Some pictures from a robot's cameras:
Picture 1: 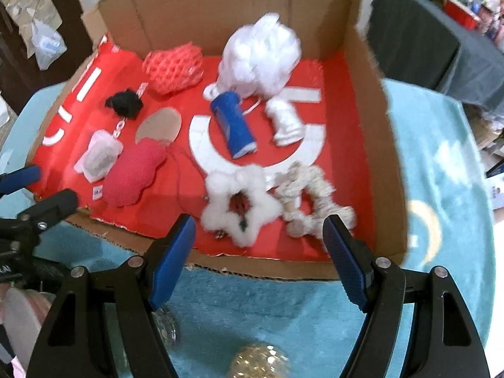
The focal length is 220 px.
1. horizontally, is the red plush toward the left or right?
Left.
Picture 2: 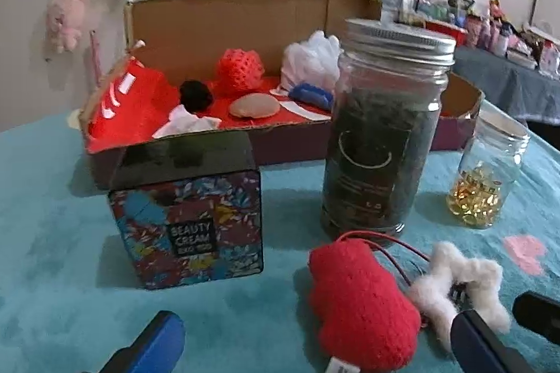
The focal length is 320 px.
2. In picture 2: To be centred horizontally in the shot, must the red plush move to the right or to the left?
Left.
